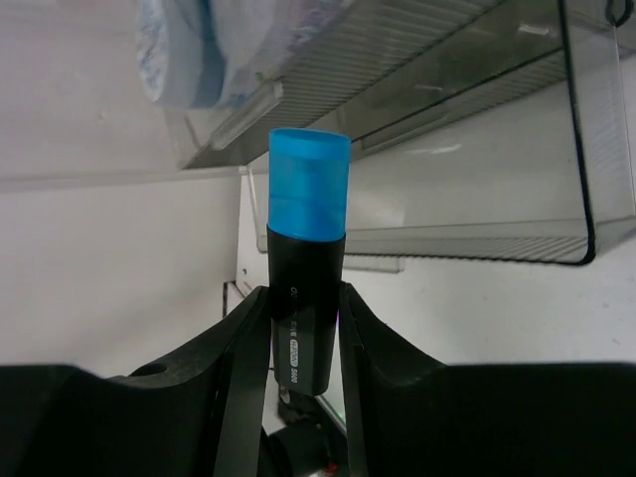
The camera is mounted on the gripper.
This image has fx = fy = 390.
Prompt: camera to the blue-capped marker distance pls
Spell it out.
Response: Twelve centimetres

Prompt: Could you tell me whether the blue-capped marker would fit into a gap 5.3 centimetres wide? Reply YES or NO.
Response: YES

